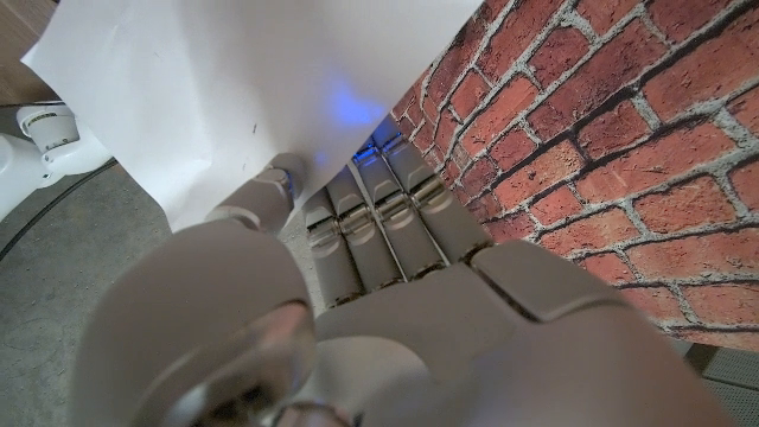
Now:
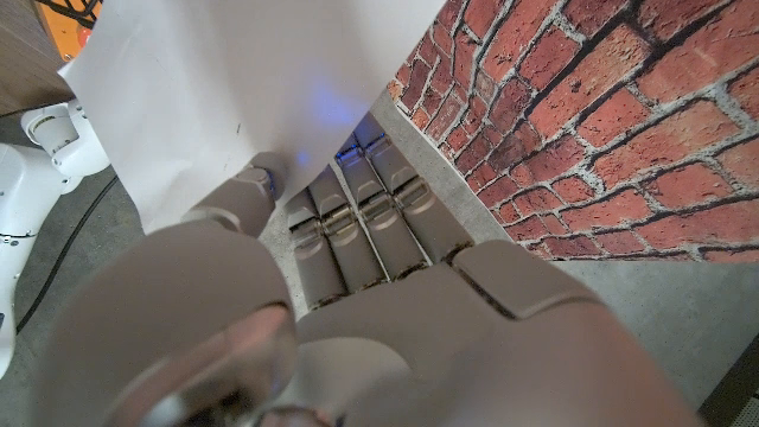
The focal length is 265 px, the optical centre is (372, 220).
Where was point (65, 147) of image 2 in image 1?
[62, 146]
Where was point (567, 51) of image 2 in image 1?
[527, 147]
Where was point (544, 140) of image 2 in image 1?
[504, 211]
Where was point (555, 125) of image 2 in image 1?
[514, 201]
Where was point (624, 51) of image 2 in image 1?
[567, 159]
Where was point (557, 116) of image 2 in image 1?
[516, 195]
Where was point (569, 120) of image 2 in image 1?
[525, 200]
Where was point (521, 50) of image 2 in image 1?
[492, 137]
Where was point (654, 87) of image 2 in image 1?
[586, 190]
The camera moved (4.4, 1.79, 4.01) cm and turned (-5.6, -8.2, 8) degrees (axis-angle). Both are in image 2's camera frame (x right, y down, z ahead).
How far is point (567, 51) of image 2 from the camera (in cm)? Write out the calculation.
Same point in image 1: (527, 147)
Lens distortion: small, but non-square pixels can throw off triangulation
Estimated depth ≈ 40.5 cm
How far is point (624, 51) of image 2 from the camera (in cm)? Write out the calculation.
Same point in image 1: (567, 159)
Lens distortion: small, but non-square pixels can throw off triangulation
Estimated depth ≈ 35.5 cm
